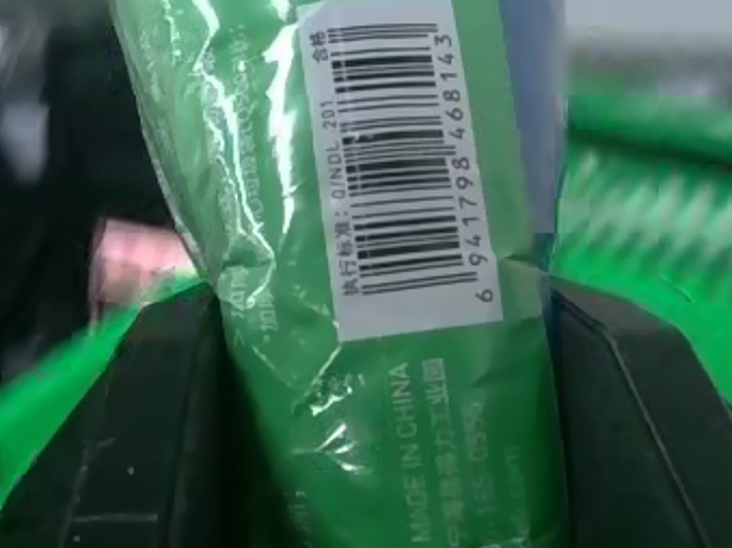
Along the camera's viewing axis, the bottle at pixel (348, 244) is 7.4 centimetres out.
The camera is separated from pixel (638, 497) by 6.7 centimetres.
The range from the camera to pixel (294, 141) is 7.4 centimetres.
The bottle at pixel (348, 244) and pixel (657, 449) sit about 2.9 centimetres from each other.
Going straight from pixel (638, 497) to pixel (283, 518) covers 3.1 centimetres.
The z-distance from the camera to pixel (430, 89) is 7.6 centimetres.
